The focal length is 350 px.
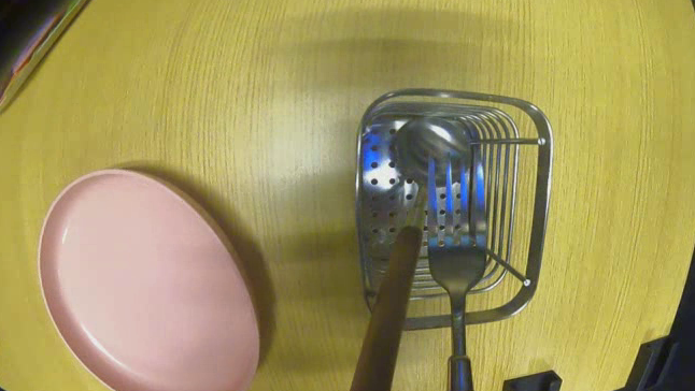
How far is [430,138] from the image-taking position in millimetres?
211

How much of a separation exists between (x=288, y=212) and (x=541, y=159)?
0.580 ft

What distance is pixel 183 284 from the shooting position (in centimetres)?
23.0

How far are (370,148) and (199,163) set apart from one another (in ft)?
0.383

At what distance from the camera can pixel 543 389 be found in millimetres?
240

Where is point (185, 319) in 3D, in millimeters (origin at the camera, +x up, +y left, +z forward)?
(-93, 130, 234)

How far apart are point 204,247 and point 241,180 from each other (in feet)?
0.176

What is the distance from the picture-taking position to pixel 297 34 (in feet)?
0.721

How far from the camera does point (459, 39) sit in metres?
0.217

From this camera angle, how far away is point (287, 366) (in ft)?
0.803

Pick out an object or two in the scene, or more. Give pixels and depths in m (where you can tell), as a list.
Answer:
- spoon [399, 304]
- wire cutlery holder [535, 207]
- pink plate [146, 293]
- fork [457, 277]: 0.127 m

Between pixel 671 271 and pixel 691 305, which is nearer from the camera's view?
pixel 671 271

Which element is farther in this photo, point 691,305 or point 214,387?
point 691,305

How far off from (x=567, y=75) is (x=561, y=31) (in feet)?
0.149

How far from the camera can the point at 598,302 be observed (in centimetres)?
24.0

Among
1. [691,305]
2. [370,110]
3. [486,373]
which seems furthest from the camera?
[691,305]

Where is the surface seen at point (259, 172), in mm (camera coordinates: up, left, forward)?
(19, 58, 230)

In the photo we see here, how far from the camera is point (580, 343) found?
0.245 meters
